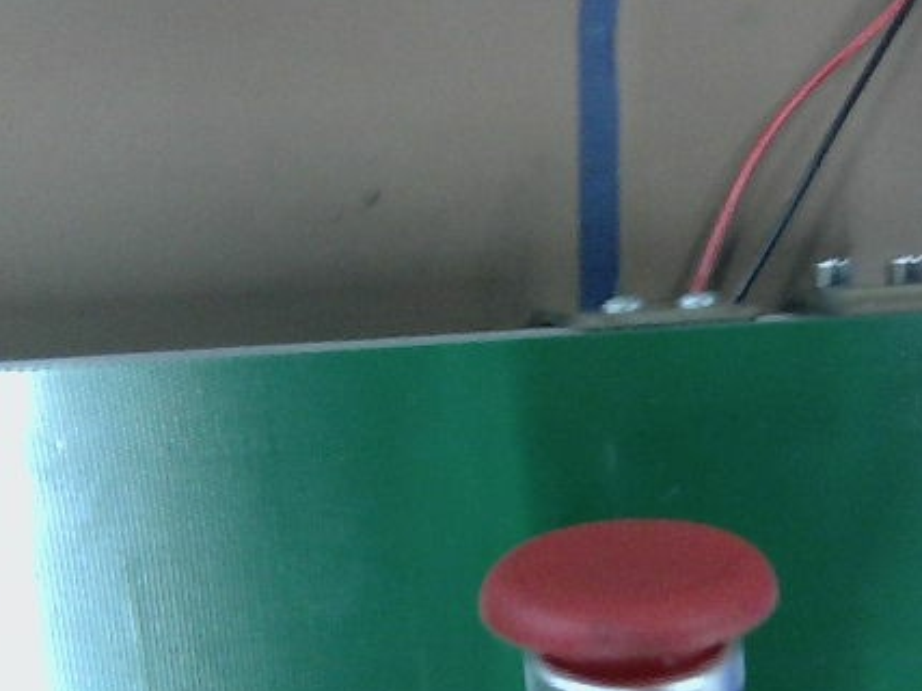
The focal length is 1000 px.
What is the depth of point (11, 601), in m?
0.183
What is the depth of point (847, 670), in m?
0.201
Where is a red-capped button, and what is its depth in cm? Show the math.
Location: (625, 601)
Edges: (480, 601), (776, 601)
Size in the image = 776 − 480 = 296 px
True size ≈ 4.3 cm
Depth = focal length × true size / size in the image = 1000 × 4.3 / 296 = 14.5 cm
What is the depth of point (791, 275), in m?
0.257
